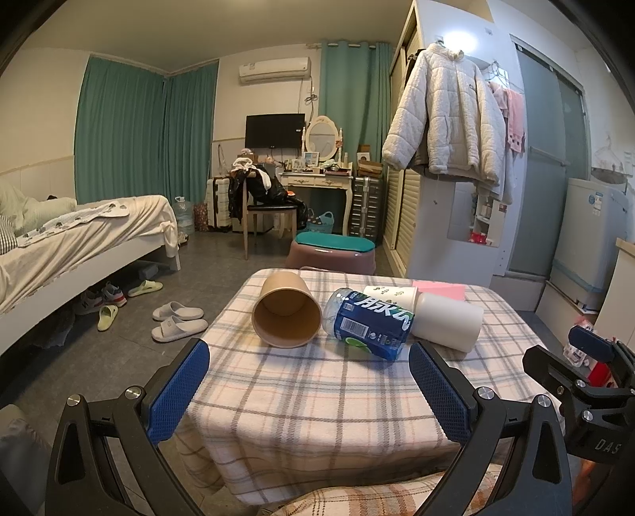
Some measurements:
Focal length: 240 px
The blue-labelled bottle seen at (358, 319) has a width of seven centimetres.
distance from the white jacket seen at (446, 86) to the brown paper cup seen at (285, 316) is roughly one hundred twenty-six centimetres
